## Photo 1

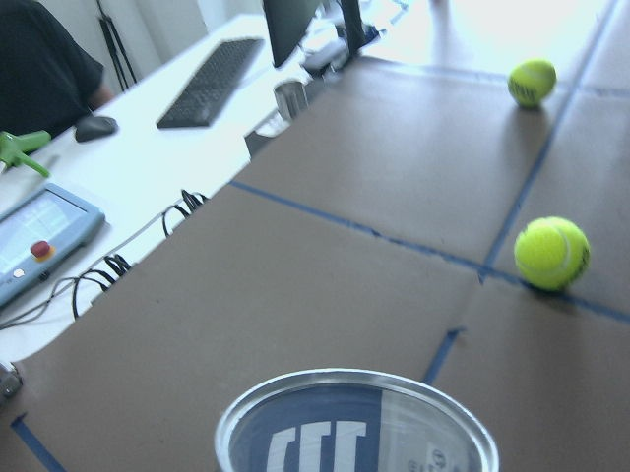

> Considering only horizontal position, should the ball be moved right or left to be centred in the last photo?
Left
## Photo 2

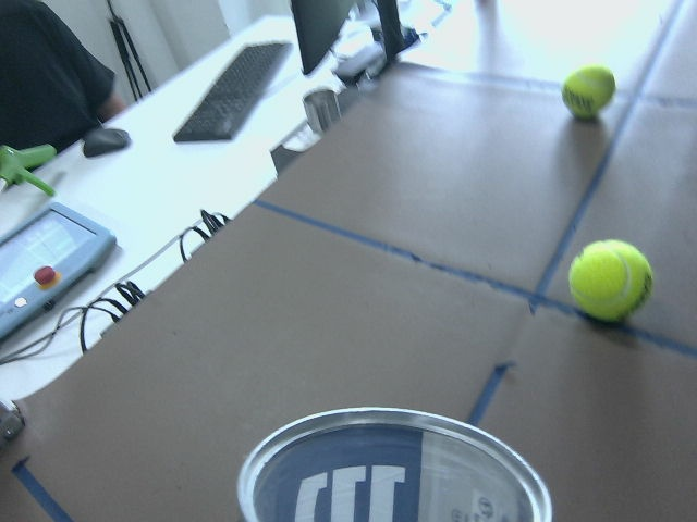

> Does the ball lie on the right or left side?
Right
